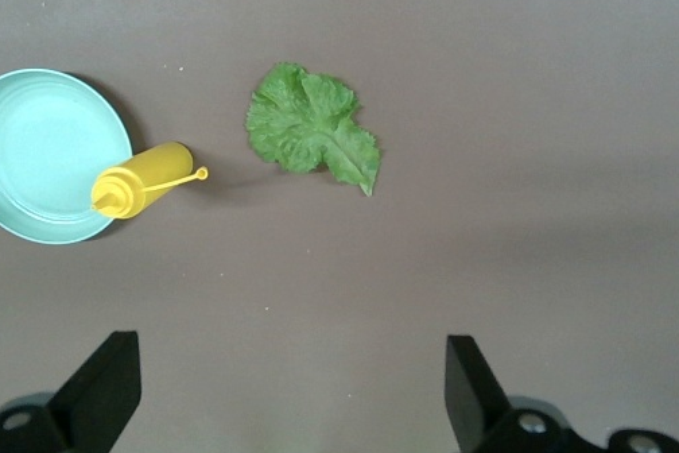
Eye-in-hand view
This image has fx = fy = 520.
sideways move to the yellow squeeze bottle: Left by 0.160 meters.
Wrist-cam up/down from the gripper's centerline toward the green lettuce leaf: Up.
axial distance tip to the green lettuce leaf: 0.409 meters.
TCP approach offset of the yellow squeeze bottle: 0.280 meters.
